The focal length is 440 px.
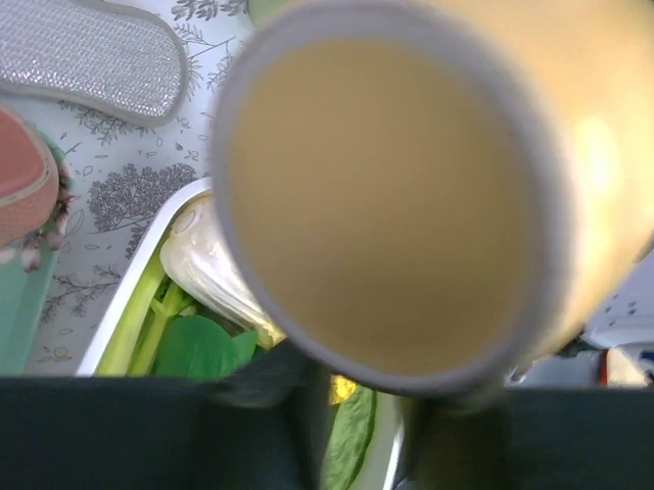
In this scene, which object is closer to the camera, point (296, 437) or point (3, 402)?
point (3, 402)

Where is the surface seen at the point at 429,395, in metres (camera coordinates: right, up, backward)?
(0.016, -0.023, -0.065)

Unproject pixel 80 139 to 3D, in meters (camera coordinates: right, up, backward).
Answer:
(-0.181, 0.078, -0.343)

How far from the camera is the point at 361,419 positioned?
0.389 m

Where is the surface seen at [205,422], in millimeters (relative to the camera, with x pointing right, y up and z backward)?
(-11, -17, -43)

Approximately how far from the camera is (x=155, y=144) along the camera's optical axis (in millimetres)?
375

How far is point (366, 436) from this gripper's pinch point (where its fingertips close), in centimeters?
28.9

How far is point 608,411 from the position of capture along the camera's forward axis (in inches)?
1.20

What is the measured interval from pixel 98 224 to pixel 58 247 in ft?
0.130

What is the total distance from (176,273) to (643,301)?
49.1 cm

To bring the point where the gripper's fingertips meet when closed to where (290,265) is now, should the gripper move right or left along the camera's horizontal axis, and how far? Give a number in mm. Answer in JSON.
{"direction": "left", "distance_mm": 18}

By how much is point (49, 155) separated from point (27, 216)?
36mm

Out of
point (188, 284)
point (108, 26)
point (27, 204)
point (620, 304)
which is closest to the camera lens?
point (27, 204)

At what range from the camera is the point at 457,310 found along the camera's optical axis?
5.9cm

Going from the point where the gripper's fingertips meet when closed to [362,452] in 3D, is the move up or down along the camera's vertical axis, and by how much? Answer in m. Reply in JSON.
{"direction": "down", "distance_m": 0.167}

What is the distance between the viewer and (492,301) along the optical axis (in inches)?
2.23

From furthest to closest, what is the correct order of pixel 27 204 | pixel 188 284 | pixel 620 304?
pixel 620 304 → pixel 188 284 → pixel 27 204

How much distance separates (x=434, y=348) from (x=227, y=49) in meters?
0.424

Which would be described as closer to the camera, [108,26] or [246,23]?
[108,26]

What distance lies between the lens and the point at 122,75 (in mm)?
347

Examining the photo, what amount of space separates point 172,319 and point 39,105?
6.92 inches

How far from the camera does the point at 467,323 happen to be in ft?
0.194

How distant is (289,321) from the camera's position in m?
0.074

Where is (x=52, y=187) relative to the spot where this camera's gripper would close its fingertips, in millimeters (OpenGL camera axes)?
(-160, 51, -103)

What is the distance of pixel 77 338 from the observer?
1.084 ft

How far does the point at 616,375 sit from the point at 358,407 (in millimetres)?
825

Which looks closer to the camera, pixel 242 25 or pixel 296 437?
pixel 296 437
